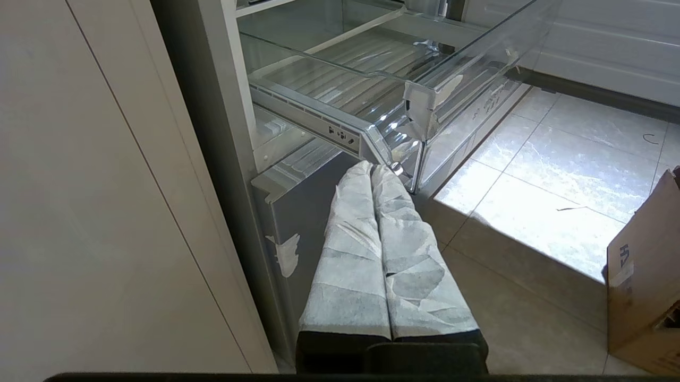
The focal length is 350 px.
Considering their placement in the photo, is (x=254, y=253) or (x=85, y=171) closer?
(x=85, y=171)

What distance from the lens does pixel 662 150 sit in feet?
5.979

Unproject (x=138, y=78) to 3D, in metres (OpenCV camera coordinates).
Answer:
(-0.196, -0.112, 0.347)

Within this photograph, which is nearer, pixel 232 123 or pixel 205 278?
pixel 232 123

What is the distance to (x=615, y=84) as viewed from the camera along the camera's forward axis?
1954 millimetres

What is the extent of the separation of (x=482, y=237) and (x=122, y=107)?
54.25 inches

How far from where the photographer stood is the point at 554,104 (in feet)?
7.128

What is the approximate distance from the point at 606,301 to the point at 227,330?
1.279 meters

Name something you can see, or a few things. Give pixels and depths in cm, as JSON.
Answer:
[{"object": "grey panel", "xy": [297, 223], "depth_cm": 55.1}]

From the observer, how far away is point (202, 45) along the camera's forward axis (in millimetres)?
371

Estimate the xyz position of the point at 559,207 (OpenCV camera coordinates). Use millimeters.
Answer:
(990, 71, 1542)

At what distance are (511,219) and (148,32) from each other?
1.518 meters

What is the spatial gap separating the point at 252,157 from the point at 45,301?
0.285m

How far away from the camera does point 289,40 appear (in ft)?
1.743

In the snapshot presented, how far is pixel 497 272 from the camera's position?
4.298ft

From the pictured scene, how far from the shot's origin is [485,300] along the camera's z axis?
4.035 feet

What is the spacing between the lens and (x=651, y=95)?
1.918 m
